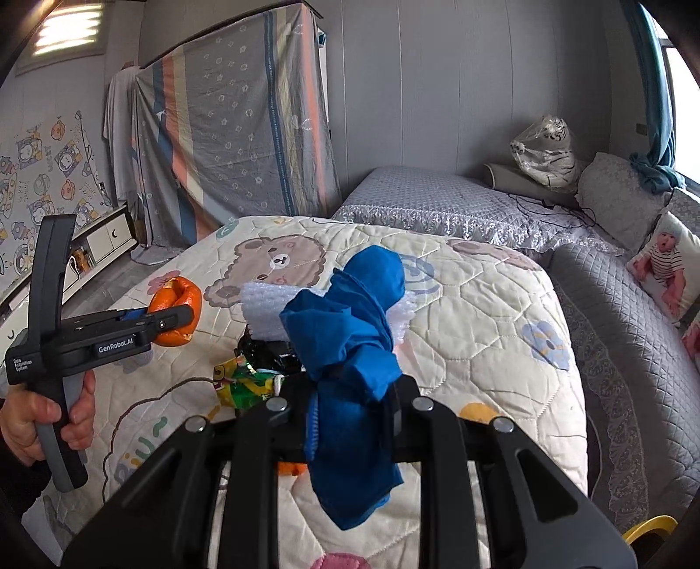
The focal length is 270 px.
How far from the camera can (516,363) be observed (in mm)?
234

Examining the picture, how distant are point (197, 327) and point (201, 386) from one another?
0.103 meters

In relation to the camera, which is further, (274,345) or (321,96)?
(321,96)

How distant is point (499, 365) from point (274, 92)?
1.574 metres

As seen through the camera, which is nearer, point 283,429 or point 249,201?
point 283,429

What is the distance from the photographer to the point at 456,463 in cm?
5.1

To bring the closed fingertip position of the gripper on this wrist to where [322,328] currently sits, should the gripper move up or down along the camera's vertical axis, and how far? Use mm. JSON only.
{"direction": "up", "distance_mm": 21}

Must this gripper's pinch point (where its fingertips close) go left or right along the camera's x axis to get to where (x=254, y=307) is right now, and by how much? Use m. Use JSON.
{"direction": "left", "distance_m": 0.086}

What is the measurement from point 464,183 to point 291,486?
1696 mm

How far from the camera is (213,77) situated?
112.3cm

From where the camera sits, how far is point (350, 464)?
7.7 centimetres

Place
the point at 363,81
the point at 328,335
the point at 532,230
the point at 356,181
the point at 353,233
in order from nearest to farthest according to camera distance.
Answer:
the point at 328,335
the point at 353,233
the point at 532,230
the point at 363,81
the point at 356,181

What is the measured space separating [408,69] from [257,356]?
1931 mm

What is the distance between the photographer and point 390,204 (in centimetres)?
103.5

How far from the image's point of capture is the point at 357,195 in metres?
1.137

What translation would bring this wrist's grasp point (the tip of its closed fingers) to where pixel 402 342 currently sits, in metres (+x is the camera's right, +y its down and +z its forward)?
(0.052, 0.023, 0.135)

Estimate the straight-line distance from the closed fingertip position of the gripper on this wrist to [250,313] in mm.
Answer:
135

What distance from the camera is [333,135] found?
1.719m

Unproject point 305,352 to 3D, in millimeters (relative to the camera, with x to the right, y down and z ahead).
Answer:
(-16, 24, 91)

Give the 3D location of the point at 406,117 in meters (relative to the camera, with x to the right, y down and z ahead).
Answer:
(0.382, -1.140, 1.553)

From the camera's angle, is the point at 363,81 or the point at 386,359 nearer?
the point at 386,359

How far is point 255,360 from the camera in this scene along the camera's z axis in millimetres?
240

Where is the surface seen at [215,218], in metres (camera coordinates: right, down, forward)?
(-0.926, -0.450, 1.647)

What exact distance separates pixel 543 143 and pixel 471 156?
0.548 metres

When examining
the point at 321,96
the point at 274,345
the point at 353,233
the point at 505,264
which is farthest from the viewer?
the point at 321,96

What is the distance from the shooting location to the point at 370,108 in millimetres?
1563

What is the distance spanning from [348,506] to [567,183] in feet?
6.568
